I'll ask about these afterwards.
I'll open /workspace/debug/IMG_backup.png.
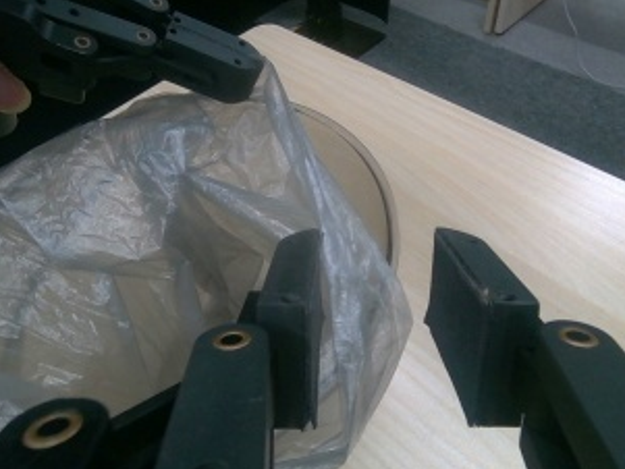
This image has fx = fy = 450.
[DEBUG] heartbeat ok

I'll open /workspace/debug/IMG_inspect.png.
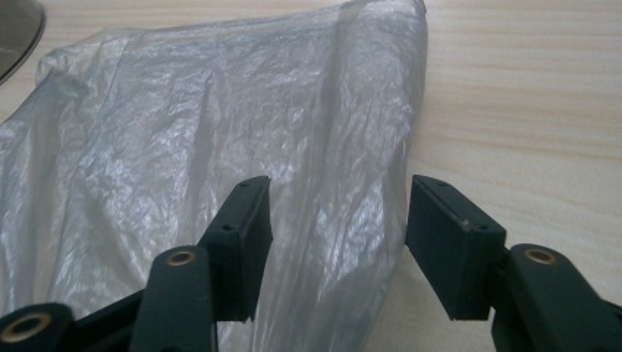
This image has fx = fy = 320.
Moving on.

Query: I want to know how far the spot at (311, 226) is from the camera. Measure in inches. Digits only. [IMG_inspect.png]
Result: 5.3
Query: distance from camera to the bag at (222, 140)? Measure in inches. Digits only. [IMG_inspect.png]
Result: 6.5
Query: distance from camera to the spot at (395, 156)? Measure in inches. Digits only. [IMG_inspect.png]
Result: 5.4
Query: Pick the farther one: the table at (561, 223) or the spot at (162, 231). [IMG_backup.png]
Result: table at (561, 223)
